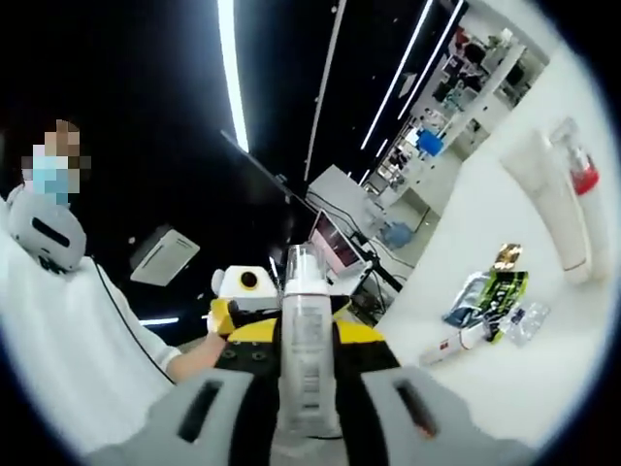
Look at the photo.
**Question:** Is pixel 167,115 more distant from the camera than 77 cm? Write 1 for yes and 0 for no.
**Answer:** 1

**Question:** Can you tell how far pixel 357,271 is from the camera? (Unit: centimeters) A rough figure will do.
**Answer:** 69 cm.

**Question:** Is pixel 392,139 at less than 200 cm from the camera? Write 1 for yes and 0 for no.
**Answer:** 0

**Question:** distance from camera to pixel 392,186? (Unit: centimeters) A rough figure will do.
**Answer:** 362 cm.

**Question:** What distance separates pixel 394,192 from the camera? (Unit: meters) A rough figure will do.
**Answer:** 3.54 m.

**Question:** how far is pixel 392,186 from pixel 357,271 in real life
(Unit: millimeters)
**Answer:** 3422 mm.

